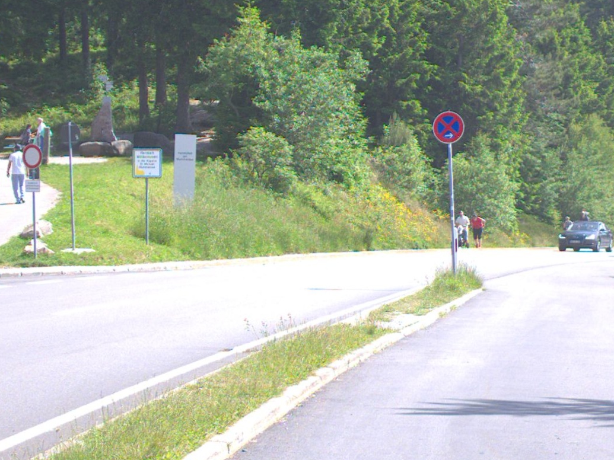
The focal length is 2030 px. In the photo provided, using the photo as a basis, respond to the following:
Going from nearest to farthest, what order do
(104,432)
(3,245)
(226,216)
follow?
(104,432)
(3,245)
(226,216)

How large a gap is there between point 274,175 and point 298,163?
107 cm

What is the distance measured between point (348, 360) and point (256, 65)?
61.7 metres

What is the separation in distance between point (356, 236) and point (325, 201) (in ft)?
8.55

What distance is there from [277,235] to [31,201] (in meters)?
8.36

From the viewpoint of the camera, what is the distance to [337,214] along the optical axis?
76830mm

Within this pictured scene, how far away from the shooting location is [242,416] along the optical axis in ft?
43.3

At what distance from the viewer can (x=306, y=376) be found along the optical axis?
16.4 metres

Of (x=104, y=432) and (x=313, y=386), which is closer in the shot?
(x=104, y=432)

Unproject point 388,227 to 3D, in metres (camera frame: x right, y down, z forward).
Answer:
(3.20, -0.11, 79.62)

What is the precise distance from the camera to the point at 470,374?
19121 mm

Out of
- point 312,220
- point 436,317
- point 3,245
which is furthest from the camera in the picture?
point 312,220

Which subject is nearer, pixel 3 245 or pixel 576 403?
pixel 576 403

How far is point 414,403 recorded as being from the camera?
15.8m

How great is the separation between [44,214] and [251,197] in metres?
11.5

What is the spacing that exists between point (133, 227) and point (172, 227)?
44.5 inches

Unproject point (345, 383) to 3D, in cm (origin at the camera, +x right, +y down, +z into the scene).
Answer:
(33, 130, 1732)

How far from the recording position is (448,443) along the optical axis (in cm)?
1302

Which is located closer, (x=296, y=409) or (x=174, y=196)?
(x=296, y=409)

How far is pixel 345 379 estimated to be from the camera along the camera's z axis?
57.4 feet

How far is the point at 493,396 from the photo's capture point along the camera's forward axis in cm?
1661

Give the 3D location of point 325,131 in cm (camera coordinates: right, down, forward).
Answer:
(72, -384, 7961)

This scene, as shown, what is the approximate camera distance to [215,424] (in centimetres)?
1281
